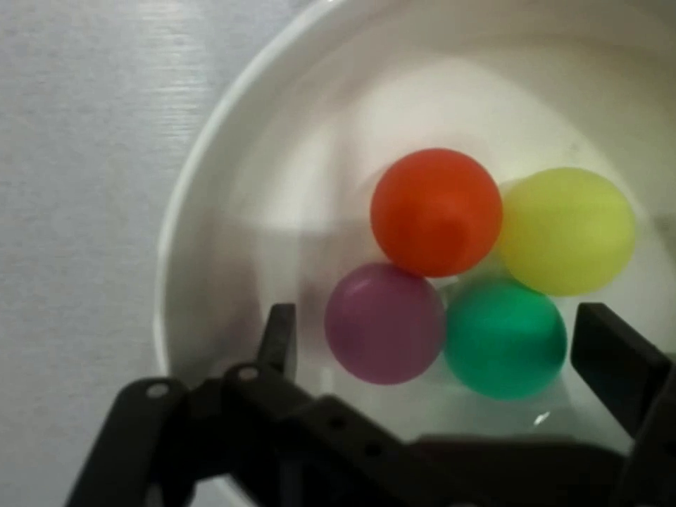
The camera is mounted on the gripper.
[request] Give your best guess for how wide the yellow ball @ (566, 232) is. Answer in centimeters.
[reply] Around 3.7 centimeters across.
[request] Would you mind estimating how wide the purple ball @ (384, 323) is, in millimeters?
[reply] Around 40 millimeters, I'd say.
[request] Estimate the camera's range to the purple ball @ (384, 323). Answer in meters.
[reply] I'd estimate 0.163 meters.
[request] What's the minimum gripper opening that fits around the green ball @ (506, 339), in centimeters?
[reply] Around 3.9 centimeters, I'd say.
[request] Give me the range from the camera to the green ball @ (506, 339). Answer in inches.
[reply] The green ball @ (506, 339) sits about 6.3 inches away.
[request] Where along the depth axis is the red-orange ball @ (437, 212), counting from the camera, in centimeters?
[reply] Estimated at 14.5 centimeters.
